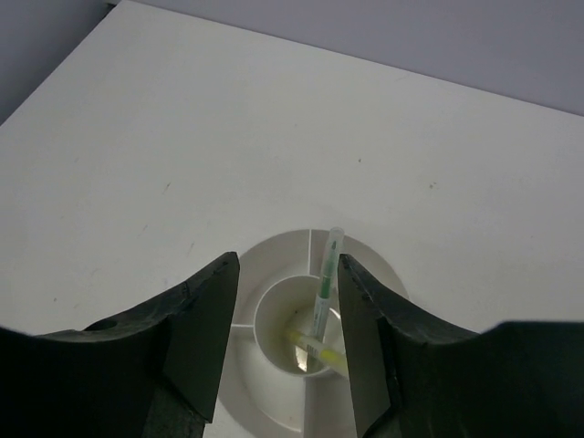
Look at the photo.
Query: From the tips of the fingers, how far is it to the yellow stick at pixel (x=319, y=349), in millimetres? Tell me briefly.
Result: About 93 mm.
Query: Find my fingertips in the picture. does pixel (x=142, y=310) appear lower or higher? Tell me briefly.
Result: Pixel (x=142, y=310) is lower in the picture.
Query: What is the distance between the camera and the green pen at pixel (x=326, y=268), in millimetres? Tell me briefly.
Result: Roughly 232 mm.
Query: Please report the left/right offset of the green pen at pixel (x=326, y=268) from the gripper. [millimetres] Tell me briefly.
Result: For the green pen at pixel (x=326, y=268): 22 mm to the right.
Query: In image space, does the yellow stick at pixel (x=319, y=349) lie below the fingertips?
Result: Yes.
